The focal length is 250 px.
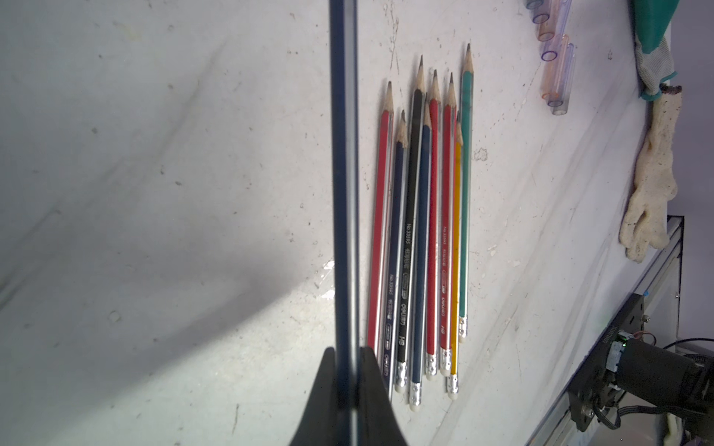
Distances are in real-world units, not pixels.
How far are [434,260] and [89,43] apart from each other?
18.0 centimetres

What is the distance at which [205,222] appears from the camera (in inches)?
4.05

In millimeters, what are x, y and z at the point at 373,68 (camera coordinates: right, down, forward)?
(9, -77, 133)

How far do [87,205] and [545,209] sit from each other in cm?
30.4

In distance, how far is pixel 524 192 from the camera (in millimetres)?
214

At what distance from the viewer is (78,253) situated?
0.280 ft

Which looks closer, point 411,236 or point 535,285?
point 411,236

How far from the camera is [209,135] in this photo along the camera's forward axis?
0.329 ft

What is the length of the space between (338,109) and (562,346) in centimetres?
35.3

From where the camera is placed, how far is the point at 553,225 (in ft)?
0.797

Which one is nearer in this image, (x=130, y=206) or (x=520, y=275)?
(x=130, y=206)

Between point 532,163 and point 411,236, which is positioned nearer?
point 411,236

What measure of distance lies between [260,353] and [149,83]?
0.114 m

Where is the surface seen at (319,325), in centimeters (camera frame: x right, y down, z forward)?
(-2.0, 5.1, 13.3)

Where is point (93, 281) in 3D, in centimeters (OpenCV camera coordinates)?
(-9.4, 2.0, 8.8)

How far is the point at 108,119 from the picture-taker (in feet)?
0.279

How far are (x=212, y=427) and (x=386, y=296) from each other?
0.103 m

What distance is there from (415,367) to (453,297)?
50 mm

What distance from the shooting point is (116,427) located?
96 millimetres

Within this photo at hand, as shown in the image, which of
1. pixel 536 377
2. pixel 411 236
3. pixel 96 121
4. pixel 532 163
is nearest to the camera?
pixel 96 121

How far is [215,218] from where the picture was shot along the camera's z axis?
10.5 centimetres

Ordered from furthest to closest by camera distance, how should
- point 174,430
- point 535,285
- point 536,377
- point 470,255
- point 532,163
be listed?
point 536,377, point 535,285, point 532,163, point 470,255, point 174,430

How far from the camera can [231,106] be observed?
0.103m
